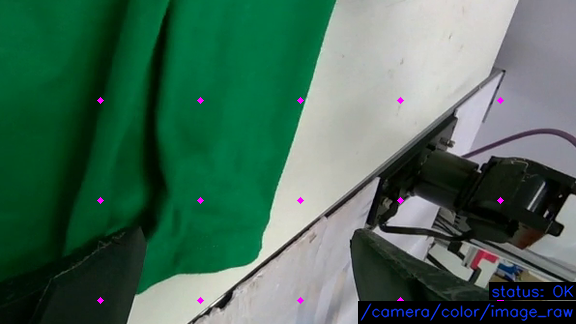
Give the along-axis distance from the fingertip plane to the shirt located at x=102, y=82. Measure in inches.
1.0 inches
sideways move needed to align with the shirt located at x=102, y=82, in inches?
left: 1.9 inches
